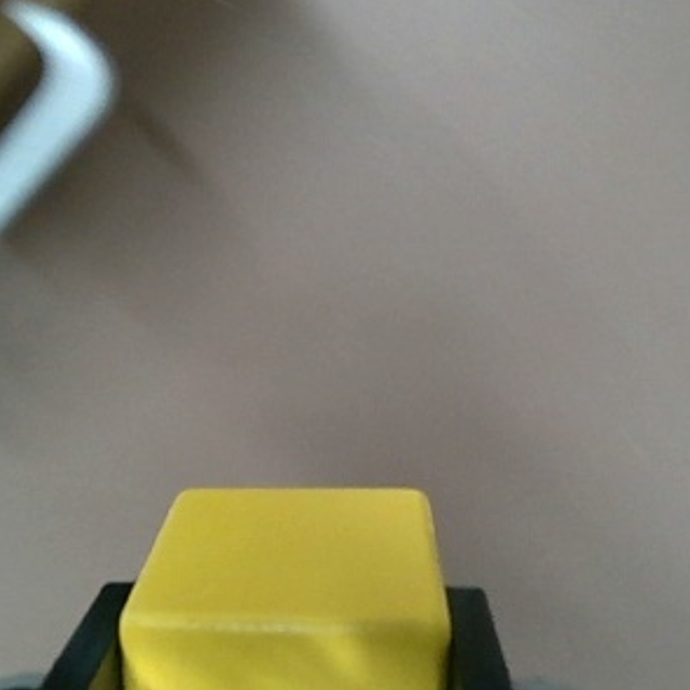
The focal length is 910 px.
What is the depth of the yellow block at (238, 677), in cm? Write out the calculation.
Physical size: about 4.8 cm
Opposite edges: (125, 677), (445, 677)
Apparent size = 445 - 125 = 320 px
Distance from the camera = focal length * physical size / apparent size = 910 * 4.8 / 320 = 13.7 cm
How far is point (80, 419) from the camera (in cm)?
44.9
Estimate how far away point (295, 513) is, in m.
0.168
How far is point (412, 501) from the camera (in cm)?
17.3
